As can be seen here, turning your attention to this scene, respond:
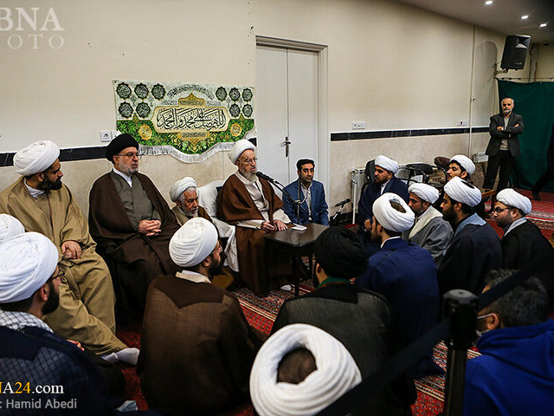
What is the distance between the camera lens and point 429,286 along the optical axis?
2.06 m

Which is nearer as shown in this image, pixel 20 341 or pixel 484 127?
pixel 20 341

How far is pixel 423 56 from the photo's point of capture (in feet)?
22.3

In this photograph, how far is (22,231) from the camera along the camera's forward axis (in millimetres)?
2261

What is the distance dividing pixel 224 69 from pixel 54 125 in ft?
5.99

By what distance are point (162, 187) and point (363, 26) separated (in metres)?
3.72

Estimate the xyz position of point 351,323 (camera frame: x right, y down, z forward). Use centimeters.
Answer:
(25, 39, 138)

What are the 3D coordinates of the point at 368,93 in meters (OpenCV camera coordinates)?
(1.34, -1.68, 6.01)

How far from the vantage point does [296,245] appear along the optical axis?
302cm

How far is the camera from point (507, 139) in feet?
22.7

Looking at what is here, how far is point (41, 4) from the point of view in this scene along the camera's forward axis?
3.18m

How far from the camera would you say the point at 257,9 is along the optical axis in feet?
14.9

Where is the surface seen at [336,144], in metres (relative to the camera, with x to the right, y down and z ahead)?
(0.82, -0.88, 5.67)

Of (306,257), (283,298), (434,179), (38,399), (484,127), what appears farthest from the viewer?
(484,127)

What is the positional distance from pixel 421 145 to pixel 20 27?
19.5 feet

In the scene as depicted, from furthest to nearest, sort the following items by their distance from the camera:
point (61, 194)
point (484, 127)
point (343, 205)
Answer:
point (484, 127), point (343, 205), point (61, 194)

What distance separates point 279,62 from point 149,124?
6.27ft

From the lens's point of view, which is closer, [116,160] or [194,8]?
[116,160]

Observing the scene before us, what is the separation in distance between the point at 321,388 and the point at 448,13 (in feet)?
24.7

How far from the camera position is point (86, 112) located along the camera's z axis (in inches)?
139

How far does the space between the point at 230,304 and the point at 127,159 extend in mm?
2023

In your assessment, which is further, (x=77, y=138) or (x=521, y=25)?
(x=521, y=25)

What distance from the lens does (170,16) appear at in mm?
3903
